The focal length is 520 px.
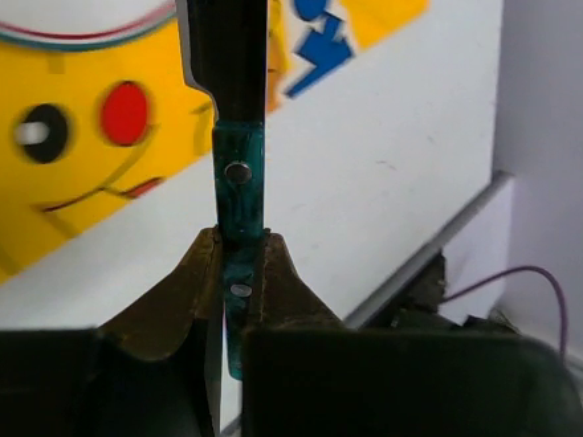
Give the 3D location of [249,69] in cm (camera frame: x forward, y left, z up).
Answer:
(10.4, 0.9, 3.0)

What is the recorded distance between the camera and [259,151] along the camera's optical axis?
119 millimetres

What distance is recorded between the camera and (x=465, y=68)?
543mm

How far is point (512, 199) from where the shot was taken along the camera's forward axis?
2.453ft

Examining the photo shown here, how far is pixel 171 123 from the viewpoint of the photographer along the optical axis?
0.296 metres

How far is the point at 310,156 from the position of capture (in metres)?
0.403

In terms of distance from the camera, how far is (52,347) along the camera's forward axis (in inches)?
1.38

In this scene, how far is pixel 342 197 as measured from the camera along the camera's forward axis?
45.3cm

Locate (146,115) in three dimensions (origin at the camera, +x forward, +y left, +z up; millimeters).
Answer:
(282, 81, 57)

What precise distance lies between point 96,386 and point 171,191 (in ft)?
0.913

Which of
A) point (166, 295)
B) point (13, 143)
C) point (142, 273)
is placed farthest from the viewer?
point (142, 273)

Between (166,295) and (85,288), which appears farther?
(85,288)

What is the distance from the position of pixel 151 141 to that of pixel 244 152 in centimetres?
18.9

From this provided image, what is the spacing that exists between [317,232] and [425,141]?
0.556 ft

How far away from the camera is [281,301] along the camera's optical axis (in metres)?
0.093

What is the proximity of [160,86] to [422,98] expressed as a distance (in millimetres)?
293

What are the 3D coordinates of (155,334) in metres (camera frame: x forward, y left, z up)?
(0.076, 0.020, -0.017)

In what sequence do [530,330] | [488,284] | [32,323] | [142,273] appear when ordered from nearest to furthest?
[32,323] < [142,273] < [488,284] < [530,330]

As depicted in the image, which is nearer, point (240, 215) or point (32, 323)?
point (240, 215)

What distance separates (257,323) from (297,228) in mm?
337

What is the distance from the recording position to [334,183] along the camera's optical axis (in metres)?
0.437

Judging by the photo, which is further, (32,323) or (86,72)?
(32,323)

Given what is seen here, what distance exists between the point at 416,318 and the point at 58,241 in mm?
405
